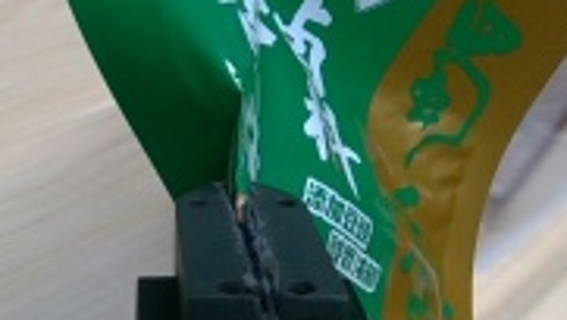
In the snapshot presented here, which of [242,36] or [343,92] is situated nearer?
[242,36]

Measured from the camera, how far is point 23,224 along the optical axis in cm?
28.7

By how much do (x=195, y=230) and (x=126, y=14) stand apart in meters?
0.052

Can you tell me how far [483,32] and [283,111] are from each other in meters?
0.055

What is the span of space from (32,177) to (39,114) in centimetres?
4.6

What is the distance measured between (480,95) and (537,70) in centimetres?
1.4

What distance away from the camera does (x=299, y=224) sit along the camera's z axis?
0.100 m

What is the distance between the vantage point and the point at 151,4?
12.5 cm

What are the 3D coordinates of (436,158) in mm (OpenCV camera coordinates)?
(38, 0, 179)

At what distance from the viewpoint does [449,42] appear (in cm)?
17.3

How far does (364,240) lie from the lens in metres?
0.166

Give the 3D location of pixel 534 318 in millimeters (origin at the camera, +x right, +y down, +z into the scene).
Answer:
(116, 75, 338)

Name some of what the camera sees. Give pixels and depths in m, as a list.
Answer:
- pouch (324, 58): 0.167 m

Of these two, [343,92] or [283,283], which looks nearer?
[283,283]

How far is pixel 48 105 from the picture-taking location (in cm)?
34.6

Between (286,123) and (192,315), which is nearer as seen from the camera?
(192,315)

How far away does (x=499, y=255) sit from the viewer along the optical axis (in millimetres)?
362

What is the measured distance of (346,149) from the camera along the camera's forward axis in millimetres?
167
